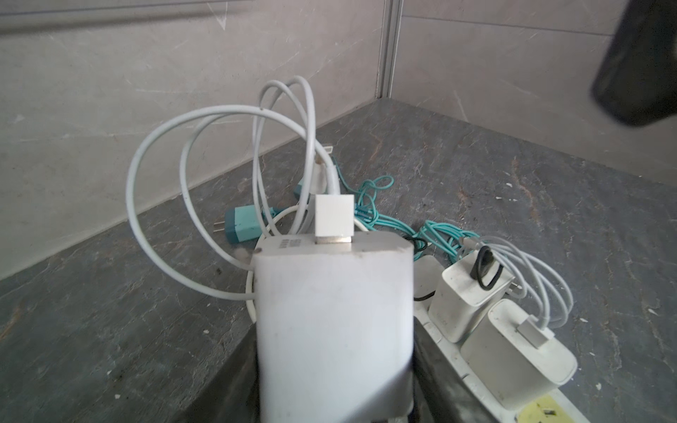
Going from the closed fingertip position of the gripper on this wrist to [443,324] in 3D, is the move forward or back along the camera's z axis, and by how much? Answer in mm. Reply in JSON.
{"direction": "forward", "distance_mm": 105}

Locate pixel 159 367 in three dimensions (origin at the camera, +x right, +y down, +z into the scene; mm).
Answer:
(-161, 141, 213)

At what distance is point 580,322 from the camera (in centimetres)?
24.0

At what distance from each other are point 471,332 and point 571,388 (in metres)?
0.100

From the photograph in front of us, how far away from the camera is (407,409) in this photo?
7.2 centimetres

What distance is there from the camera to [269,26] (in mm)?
410

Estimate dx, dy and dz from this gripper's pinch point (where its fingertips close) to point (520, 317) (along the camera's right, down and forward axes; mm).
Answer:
(121, 22, 63)

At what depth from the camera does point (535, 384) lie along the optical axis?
0.464 ft

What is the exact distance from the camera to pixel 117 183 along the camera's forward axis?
342 mm

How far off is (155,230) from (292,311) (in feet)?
1.161

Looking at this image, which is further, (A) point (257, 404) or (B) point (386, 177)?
(B) point (386, 177)

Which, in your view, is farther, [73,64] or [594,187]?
[594,187]

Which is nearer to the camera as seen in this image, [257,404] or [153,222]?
[257,404]

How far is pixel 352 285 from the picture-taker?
7.0 centimetres

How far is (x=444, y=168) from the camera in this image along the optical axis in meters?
0.434

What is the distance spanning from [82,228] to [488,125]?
32.00 inches

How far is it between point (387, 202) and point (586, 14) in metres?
0.476

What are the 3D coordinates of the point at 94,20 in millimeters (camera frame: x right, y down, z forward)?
(-276, -188, 267)

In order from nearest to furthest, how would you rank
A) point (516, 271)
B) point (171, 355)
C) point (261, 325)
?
point (261, 325) → point (516, 271) → point (171, 355)

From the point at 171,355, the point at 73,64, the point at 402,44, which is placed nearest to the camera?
the point at 171,355

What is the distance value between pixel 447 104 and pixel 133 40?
0.655m

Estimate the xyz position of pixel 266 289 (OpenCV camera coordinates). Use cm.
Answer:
(-2.1, 2.4, 6.8)

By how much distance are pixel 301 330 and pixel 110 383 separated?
0.256 meters

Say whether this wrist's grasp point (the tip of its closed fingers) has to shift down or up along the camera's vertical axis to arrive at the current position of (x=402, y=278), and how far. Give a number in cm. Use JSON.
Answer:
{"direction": "up", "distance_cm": 2.9}

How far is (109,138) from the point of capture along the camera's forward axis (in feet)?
1.036

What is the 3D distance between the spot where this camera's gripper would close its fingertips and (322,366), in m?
0.026

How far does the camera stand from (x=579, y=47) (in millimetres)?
439
